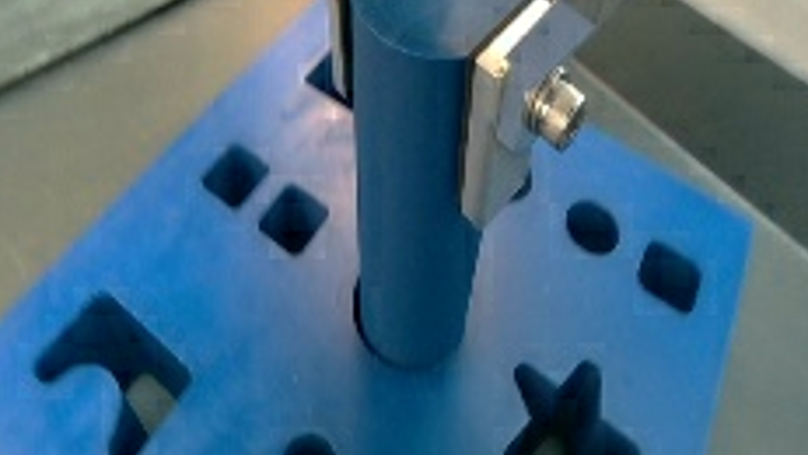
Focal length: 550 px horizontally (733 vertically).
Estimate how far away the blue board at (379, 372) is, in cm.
19.6
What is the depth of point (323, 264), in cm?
21.4
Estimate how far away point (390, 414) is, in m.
0.186
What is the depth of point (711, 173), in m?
0.315
